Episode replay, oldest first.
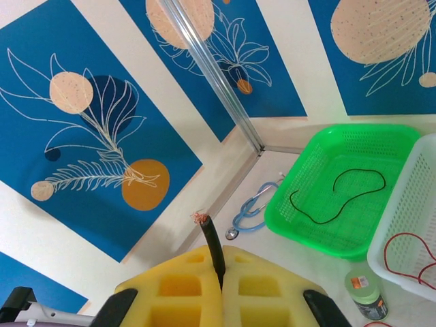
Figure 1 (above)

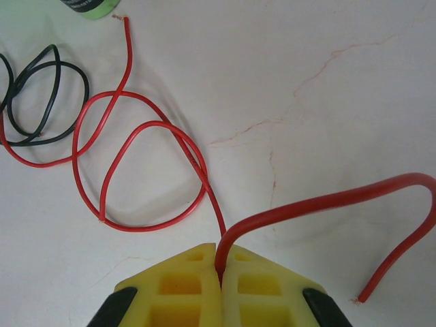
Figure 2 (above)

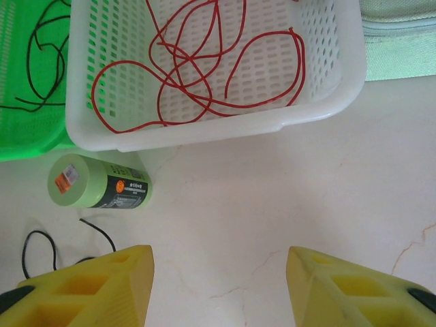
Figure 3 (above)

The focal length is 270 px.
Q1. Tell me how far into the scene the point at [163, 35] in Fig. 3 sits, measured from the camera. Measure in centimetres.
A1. 36.1 cm

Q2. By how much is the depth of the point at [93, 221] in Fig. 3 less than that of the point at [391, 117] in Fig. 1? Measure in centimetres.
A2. 29.0 cm

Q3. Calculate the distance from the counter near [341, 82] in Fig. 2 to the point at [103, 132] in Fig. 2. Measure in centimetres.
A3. 15.3 cm

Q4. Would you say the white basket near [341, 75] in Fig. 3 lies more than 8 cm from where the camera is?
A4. yes

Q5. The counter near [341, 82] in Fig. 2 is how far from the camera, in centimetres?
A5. 13.7 cm

